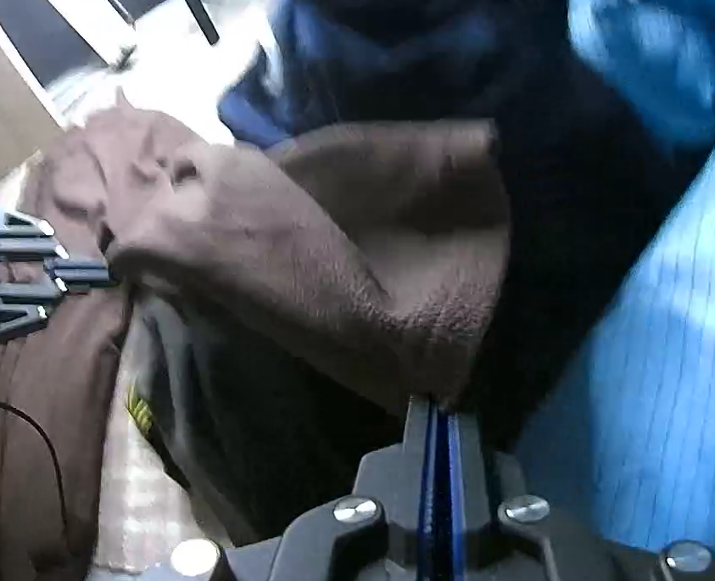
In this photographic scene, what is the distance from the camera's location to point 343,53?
0.173 meters

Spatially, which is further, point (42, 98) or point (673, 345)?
point (42, 98)

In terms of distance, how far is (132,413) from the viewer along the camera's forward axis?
362 mm

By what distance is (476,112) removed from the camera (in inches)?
6.20

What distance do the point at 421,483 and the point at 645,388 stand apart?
5.7 centimetres

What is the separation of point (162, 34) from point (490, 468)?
2.630 feet

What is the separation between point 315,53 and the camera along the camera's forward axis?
0.174 metres

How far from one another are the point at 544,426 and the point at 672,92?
13.7 cm

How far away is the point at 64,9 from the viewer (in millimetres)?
642

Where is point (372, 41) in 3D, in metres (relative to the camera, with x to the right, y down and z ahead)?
(0.003, -0.092, 0.178)

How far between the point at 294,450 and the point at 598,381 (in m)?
0.102

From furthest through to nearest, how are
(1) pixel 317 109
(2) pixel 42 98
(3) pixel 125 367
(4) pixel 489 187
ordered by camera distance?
1. (2) pixel 42 98
2. (3) pixel 125 367
3. (1) pixel 317 109
4. (4) pixel 489 187

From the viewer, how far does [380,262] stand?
0.135 meters

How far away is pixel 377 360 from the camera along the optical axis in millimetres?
125

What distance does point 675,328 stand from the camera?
103 millimetres

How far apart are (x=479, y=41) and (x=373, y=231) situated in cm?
9.0

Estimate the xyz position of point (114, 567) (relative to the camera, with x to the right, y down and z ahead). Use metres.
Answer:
(-0.195, 0.210, 0.329)

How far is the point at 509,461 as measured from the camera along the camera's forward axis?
9.8cm

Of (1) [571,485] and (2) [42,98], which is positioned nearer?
(1) [571,485]

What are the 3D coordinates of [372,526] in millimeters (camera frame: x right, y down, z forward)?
(1, 38, 79)

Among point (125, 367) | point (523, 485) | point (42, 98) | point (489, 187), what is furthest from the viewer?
point (42, 98)

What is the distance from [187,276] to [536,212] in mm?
107
